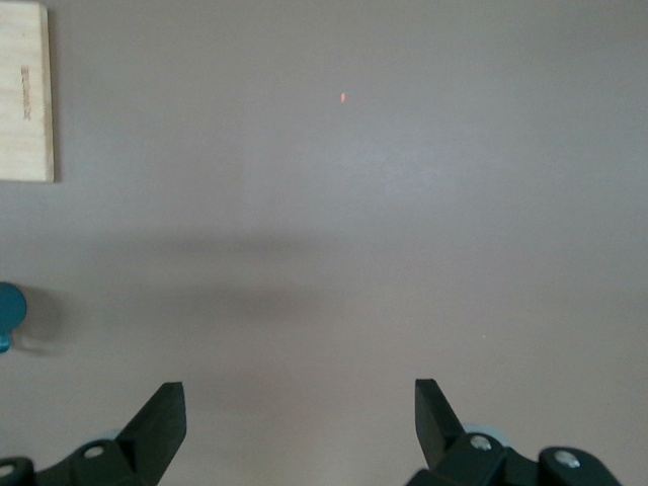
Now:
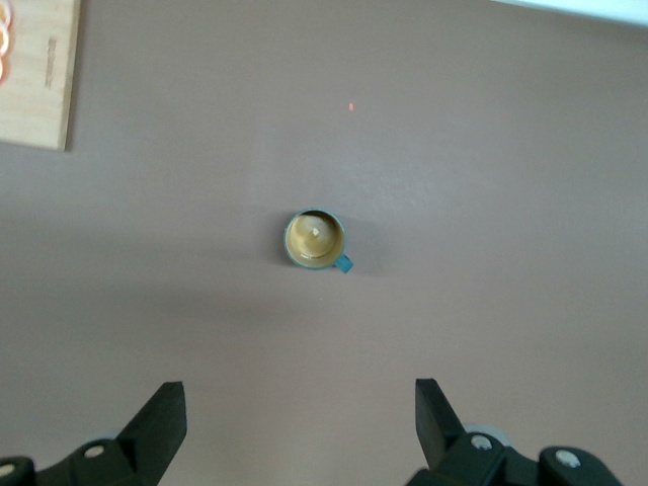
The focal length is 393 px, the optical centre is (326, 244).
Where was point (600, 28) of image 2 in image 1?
out of view
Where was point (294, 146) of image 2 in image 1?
[287, 147]
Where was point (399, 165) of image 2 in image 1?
[401, 153]
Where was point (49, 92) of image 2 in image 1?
[29, 124]
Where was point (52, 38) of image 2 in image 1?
[24, 68]
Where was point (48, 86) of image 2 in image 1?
[27, 118]
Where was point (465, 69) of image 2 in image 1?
[461, 39]
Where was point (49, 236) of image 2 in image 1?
[51, 270]
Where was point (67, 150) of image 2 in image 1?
[56, 181]
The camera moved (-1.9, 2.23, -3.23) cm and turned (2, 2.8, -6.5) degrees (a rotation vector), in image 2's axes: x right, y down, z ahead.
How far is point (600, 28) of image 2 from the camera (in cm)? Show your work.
Same point in image 1: out of view, so can't triangulate
Depth ~ 58.1 cm
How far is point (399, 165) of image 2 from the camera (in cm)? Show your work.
Same point in image 1: (401, 153)
Lens distortion: small
Corrected for the turn = (401, 153) rotated by (-2, -2.8, 6.5) degrees = (390, 176)
Shift in y = 176 - 165 = 11 px
Pixels from centre = 176 - 244 = -68 px
Depth = (focal length * move down - pixels from centre * move ahead) / shift = (393 * 2.23 - (-68) * (-3.23)) / 11 = (876.39 - 219.64) / 11 = 656.75 / 11 = 59.7 cm
